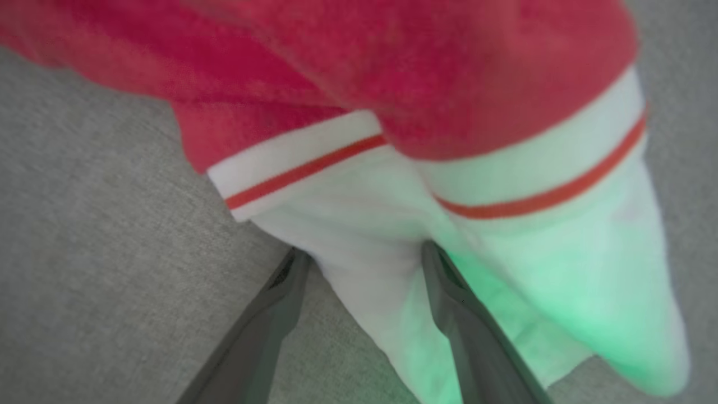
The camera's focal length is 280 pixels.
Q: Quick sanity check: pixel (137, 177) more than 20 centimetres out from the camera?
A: No
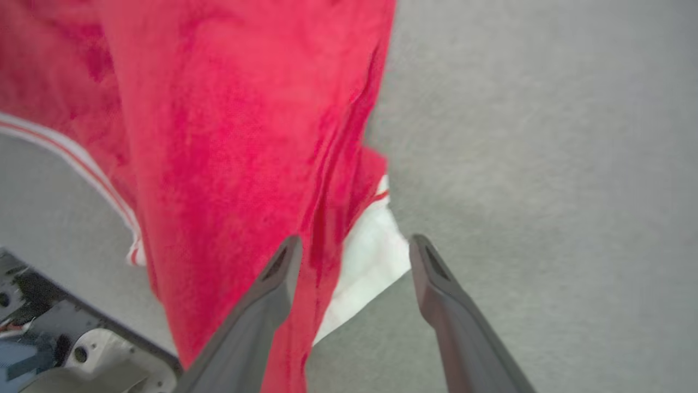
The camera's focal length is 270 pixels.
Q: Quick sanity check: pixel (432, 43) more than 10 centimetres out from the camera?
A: Yes
